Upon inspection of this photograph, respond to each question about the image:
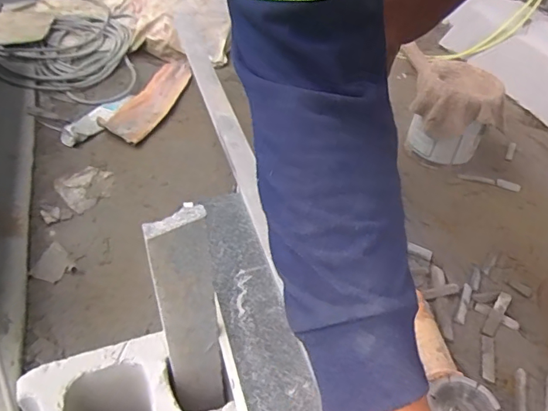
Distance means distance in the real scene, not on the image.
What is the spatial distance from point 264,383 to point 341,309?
0.958 feet

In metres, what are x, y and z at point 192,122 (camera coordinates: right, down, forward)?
(-0.216, -0.222, 1.252)

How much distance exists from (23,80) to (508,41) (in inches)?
57.23

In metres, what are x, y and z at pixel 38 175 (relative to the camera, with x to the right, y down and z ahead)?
(-0.530, -0.069, 1.075)

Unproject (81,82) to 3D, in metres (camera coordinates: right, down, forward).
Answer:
(-0.553, -0.354, 1.357)

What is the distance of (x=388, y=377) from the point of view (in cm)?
25.6

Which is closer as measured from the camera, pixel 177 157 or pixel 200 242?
pixel 200 242

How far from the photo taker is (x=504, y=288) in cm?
89.2

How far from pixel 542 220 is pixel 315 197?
3.203ft

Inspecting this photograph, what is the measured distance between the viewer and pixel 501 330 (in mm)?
803

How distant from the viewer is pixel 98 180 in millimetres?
1057

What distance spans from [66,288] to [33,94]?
0.705 metres

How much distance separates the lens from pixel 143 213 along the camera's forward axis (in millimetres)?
975

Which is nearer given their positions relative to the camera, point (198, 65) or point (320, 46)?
point (320, 46)

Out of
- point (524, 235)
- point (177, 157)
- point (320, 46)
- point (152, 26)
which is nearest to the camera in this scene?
point (320, 46)

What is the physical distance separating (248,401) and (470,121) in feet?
2.538

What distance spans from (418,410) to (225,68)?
1.335m

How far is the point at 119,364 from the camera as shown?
0.553 metres

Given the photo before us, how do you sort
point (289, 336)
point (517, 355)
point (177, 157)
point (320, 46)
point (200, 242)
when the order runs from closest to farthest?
point (320, 46), point (200, 242), point (289, 336), point (517, 355), point (177, 157)

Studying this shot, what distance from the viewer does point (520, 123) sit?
51.59 inches

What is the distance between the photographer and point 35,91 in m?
1.321

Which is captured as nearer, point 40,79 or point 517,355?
point 517,355

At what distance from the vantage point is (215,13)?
1.508 meters
